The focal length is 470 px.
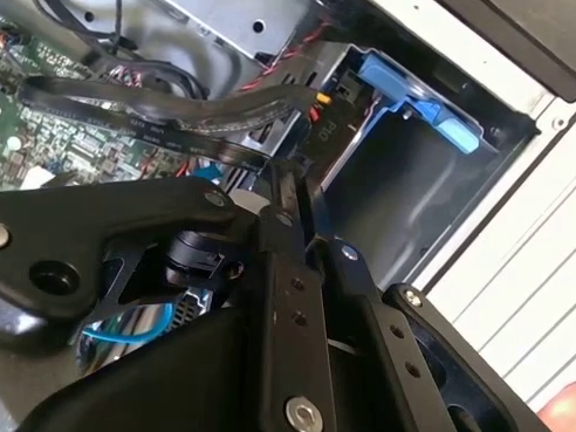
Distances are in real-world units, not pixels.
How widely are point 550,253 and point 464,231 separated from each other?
9.32 inches

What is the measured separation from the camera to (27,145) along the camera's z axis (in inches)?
11.43

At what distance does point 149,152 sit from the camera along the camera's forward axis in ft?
0.975

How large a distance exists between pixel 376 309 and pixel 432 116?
104mm

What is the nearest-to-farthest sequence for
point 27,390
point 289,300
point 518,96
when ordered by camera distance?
point 27,390, point 289,300, point 518,96

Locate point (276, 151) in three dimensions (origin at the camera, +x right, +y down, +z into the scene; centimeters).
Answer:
(-0.4, -2.4, 17.5)

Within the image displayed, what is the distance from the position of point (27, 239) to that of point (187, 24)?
0.788 ft

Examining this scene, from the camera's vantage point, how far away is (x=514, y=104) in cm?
14.9

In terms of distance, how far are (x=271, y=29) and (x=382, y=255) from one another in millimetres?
111

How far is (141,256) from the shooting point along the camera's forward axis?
102 mm

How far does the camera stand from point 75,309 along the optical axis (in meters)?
0.070

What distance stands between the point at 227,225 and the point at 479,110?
10.2cm

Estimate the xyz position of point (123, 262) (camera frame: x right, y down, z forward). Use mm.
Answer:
(-34, 10, 95)

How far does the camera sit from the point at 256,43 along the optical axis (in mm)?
204

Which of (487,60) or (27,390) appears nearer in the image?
(27,390)

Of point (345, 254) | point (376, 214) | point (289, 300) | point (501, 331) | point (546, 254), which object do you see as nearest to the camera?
point (289, 300)

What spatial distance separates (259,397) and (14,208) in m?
0.054

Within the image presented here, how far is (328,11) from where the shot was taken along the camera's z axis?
16.6 centimetres

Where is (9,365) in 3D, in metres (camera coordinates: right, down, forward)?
(-0.041, 0.022, 0.067)

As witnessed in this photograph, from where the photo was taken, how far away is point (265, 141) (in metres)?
0.186

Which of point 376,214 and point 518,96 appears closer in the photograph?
point 518,96

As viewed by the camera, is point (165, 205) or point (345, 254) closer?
point (165, 205)

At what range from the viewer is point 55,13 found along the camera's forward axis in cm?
27.2
